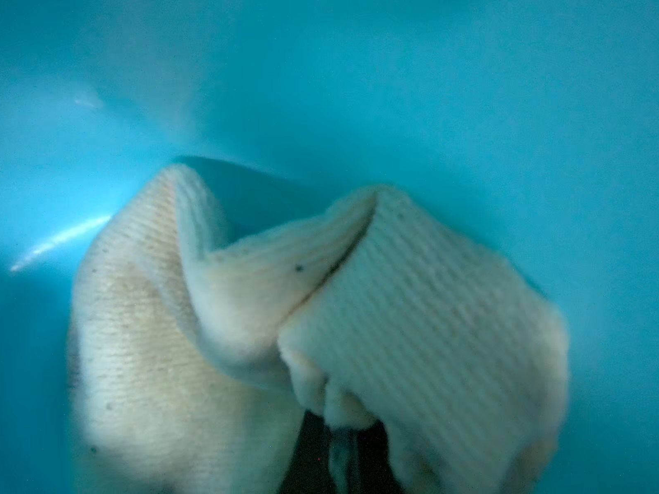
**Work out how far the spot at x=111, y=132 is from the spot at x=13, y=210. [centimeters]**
3.7 centimeters.

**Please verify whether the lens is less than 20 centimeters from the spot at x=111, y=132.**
Yes.

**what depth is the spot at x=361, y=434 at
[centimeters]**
7.8 centimeters.

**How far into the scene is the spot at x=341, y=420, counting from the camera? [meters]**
0.074 meters.

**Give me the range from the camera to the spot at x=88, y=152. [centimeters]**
7.9 centimeters.

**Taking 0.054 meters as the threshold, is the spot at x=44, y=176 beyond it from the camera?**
Yes.

